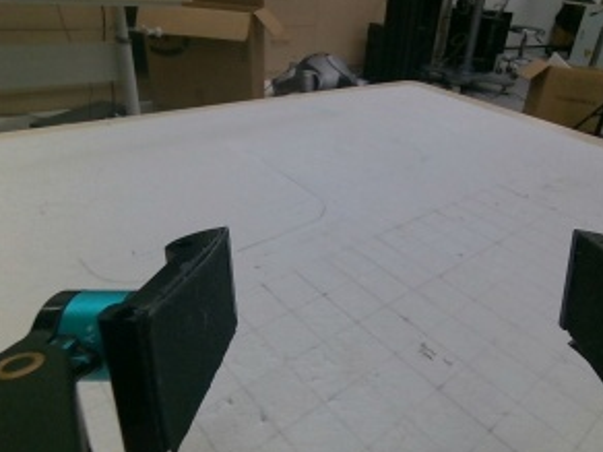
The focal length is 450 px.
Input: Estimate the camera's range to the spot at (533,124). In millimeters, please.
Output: The spot at (533,124) sits about 490 millimeters away.
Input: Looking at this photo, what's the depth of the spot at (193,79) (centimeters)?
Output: Estimated at 233.1 centimeters.
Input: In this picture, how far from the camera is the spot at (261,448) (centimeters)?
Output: About 14.9 centimeters from the camera.
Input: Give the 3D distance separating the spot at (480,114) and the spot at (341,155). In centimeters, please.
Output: About 23.3 centimeters, straight-line.
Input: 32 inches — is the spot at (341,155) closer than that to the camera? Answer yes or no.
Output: Yes
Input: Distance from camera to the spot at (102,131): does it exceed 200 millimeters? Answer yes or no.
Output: Yes
